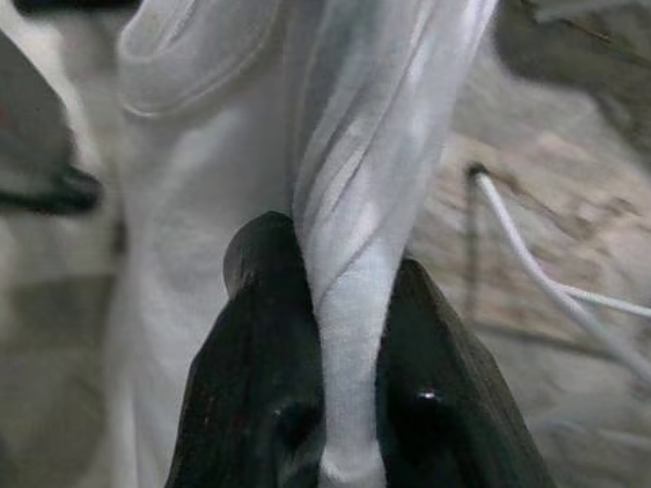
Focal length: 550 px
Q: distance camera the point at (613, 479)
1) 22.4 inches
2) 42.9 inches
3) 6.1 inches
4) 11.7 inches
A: 2)
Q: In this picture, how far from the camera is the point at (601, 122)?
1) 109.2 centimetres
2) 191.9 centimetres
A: 1)
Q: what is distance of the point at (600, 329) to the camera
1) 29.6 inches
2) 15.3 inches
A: 1)
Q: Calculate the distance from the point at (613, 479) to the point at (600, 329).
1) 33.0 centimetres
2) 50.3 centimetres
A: 2)
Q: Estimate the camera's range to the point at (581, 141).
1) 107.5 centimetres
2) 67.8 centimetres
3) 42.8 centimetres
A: 1)
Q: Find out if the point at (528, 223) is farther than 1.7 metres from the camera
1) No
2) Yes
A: 1)
